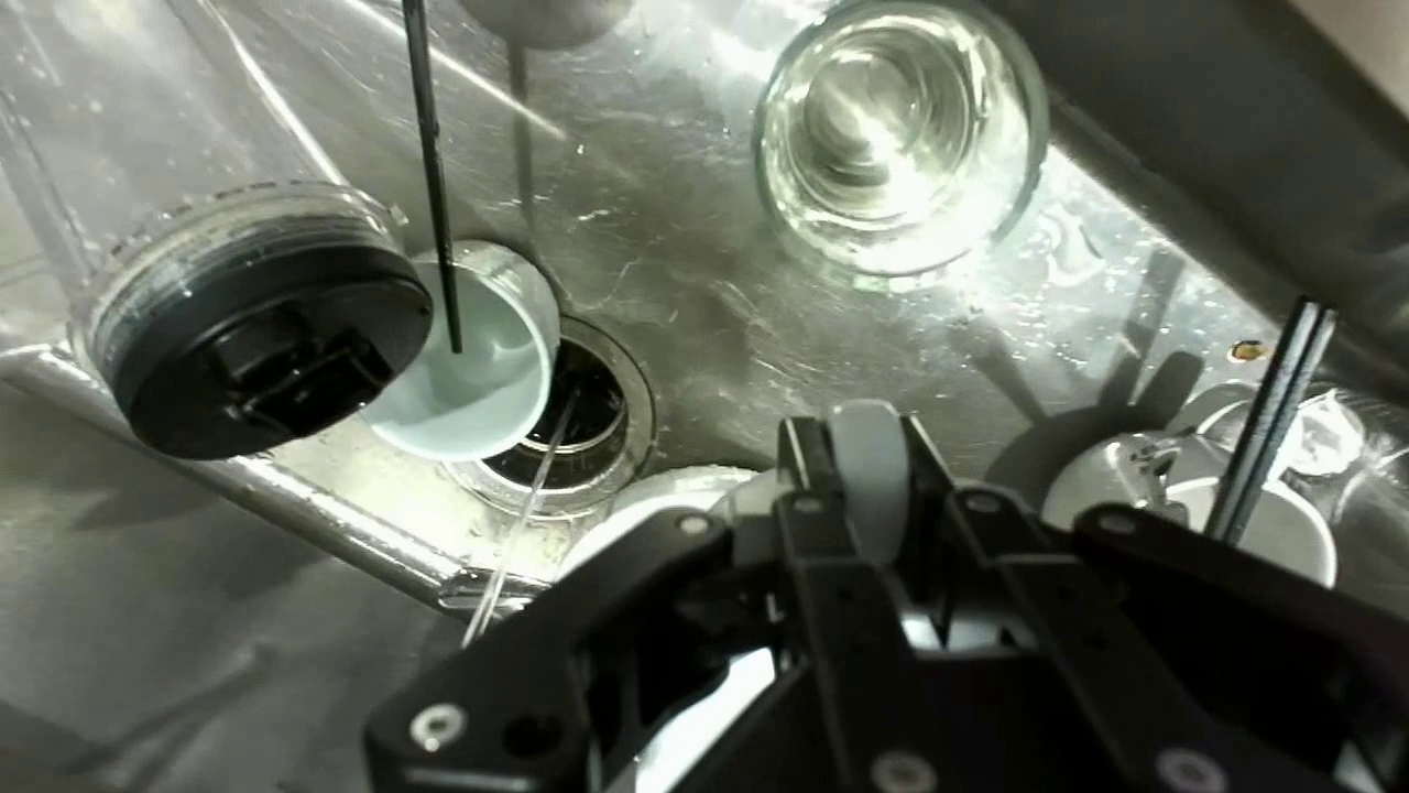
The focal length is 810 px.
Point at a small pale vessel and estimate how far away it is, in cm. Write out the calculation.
Pixel: (506, 398)
Edges: (435, 461), (512, 250)
Size in pixels = √((512 − 435)² + (461 − 250)²) = 225 px
Actual size ≈ 9.8 cm
Depth = focal length × actual size / size in pixels = 810 × 9.8 / 225 = 35.3 cm
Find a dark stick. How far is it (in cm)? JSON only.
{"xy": [433, 166], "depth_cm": 29.3}
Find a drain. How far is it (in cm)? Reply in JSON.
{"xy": [588, 398], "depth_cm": 41.5}
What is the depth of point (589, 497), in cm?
43.5
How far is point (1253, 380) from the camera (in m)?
0.390
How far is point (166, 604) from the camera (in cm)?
35.9
